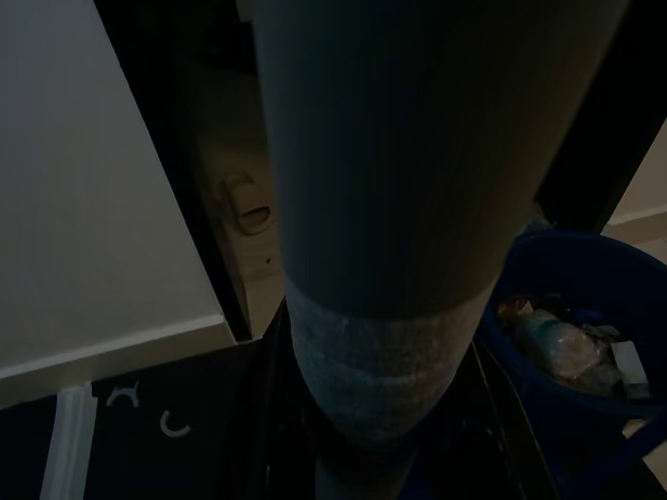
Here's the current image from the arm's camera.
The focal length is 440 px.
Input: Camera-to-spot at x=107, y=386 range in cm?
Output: 80.5 centimetres.
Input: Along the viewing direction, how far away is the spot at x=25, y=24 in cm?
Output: 41.2 centimetres.
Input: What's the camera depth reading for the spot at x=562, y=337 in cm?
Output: 57.0 centimetres.
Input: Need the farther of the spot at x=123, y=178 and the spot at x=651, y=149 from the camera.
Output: The spot at x=651, y=149.
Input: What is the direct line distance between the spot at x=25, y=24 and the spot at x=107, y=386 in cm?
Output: 62.4 centimetres.
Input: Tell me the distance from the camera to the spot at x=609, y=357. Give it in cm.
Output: 60.0 centimetres.
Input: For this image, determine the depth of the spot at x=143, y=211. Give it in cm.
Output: 59.2 centimetres.
